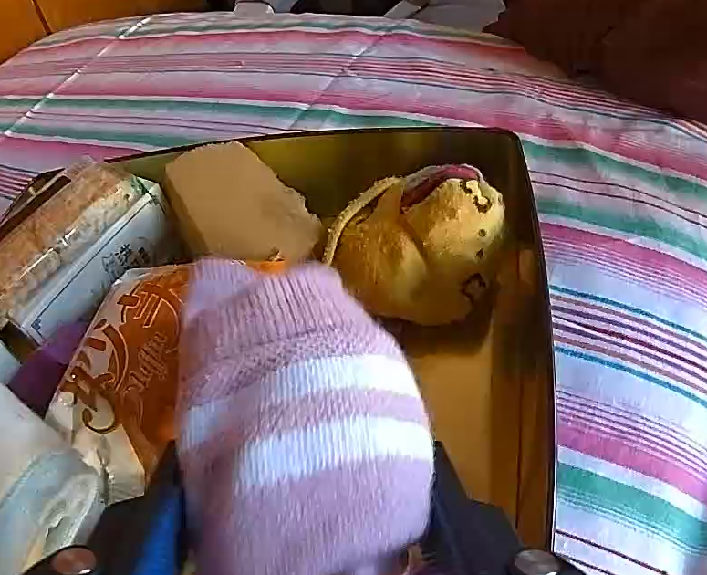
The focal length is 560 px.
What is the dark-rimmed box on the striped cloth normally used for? It is used for holding or storing things.
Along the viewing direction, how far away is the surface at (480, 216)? 7.7 inches.
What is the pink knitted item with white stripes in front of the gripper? A sock
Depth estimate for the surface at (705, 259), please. 9.2 inches.
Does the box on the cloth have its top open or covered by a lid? Open
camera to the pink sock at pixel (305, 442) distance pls 3.6 inches.
